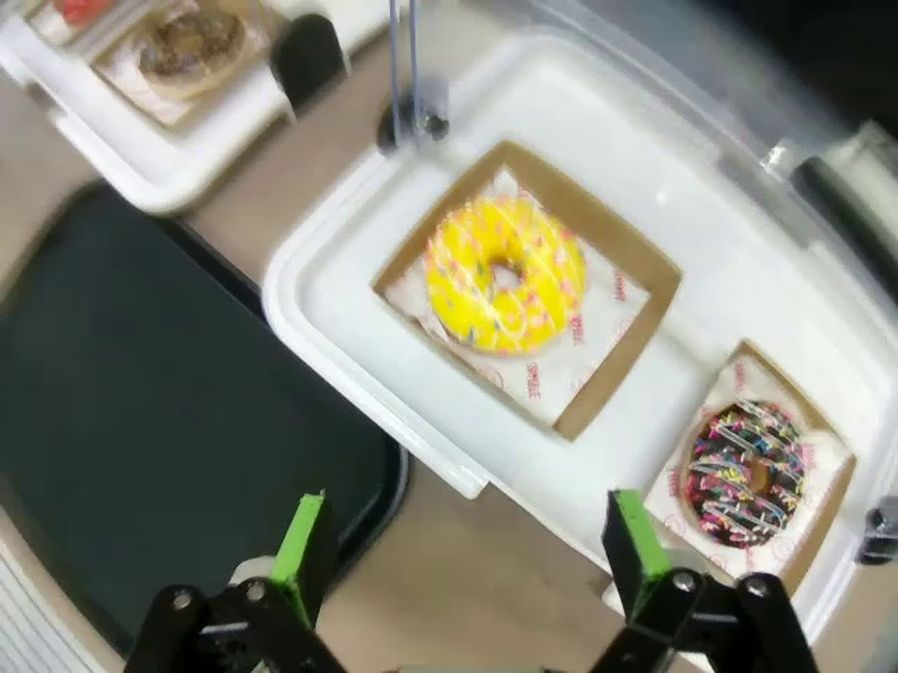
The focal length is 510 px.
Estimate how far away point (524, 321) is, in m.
0.265
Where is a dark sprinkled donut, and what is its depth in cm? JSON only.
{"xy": [747, 466], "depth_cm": 24.6}
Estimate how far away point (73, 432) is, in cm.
31.6
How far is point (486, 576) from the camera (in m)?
0.269
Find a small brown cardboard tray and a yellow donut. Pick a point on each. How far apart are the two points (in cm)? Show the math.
Small brown cardboard tray: at (563, 196), depth ≈ 28.0 cm
Yellow donut: at (507, 232), depth ≈ 27.3 cm
Gap in the image plane ≈ 4.2 cm
Depth gap = 28.0 - 27.3 = 0.7 cm
Distance = √(gap in the image plane² + depth gap²) = √(4.2² + 0.7²) = 4.3 cm
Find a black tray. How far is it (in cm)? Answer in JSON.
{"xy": [166, 433], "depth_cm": 30.7}
